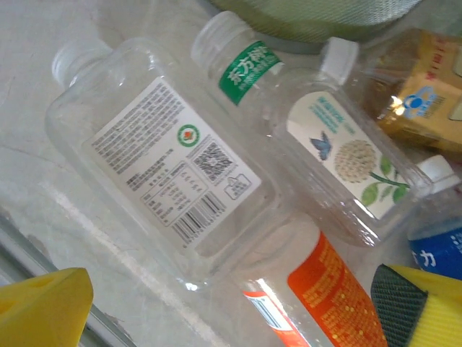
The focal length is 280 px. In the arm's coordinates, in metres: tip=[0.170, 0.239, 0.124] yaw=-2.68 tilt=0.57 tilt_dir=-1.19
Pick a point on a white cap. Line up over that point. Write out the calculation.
White cap: at (339, 53)
Spot straight below the gripper: (225, 249)
Gap right in the picture ≈ 0.071 m
Gap up in the picture ≈ 0.116 m
Picture right, in the arm's axes = (cos(yaw), sin(yaw)) = (cos(-2.68), sin(-2.68)) = (-0.895, -0.445)
Picture up, in the arm's axes = (-sin(yaw), cos(yaw)) = (0.445, -0.895)
Move = gap right × picture right + gap up × picture up = 0.071 × (-0.895, -0.445) + 0.116 × (0.445, -0.895) = (-0.012, -0.135) m
New position = tip + move = (0.170, 0.239) + (-0.012, -0.135) = (0.158, 0.104) m
Distance to move = √((-0.012)² + (-0.135)²) = 0.136 m
Lined up to begin with (within 0.02 m)? 0.136 ≥ 0.02, so no
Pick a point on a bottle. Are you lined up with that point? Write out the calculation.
Bottle: at (350, 169)
Spot straight below the gripper: (225, 249)
Gap right in the picture ≈ 0.068 m
Gap up in the picture ≈ 0.043 m
Picture right, in the arm's axes = (cos(yaw), sin(yaw)) = (cos(-2.68), sin(-2.68)) = (-0.895, -0.445)
Picture up, in the arm's axes = (-sin(yaw), cos(yaw)) = (0.445, -0.895)
Move = gap right × picture right + gap up × picture up = 0.068 × (-0.895, -0.445) + 0.043 × (0.445, -0.895) = (-0.042, -0.069) m
New position = tip + move = (0.170, 0.239) + (-0.042, -0.069) = (0.128, 0.170) m
Distance to move = √((-0.042)² + (-0.069)²) = 0.081 m
Lined up (within 0.02 m)? 0.081 ≥ 0.02, so no
